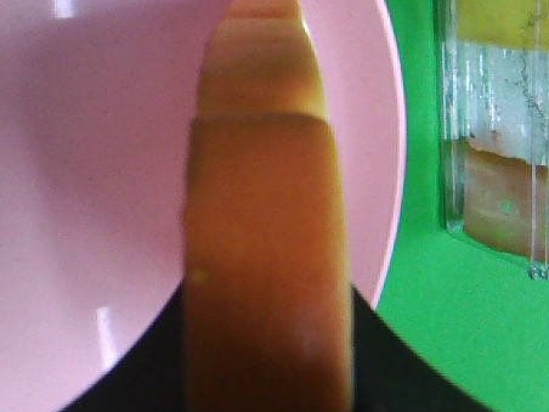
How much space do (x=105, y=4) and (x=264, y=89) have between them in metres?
0.085

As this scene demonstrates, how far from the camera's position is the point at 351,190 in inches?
8.31

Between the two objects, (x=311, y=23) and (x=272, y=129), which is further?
(x=311, y=23)

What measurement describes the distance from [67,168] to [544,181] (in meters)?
0.182

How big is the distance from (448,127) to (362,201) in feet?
0.279

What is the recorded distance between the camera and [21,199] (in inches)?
5.71

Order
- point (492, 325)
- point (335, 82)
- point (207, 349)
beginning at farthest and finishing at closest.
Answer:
point (492, 325), point (335, 82), point (207, 349)

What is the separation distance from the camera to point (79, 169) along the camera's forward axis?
15.4 cm

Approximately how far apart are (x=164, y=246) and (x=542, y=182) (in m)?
0.154

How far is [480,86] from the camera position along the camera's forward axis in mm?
253

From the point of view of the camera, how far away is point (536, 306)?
1.297ft

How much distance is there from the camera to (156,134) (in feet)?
0.544

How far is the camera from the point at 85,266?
0.162 meters

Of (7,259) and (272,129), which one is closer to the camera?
(272,129)

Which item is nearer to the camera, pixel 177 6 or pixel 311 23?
pixel 177 6

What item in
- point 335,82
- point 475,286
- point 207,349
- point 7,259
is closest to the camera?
point 207,349

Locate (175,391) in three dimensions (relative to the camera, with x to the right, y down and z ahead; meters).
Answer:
(-0.012, 0.022, 0.075)

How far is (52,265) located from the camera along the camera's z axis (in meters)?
0.155

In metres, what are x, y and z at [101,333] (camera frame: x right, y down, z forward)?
(-0.048, 0.035, 0.170)

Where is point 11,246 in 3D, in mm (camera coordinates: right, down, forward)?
(-64, 10, 147)

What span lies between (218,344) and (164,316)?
32mm

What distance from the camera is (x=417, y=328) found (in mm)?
301

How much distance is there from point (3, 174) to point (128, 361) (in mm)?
77
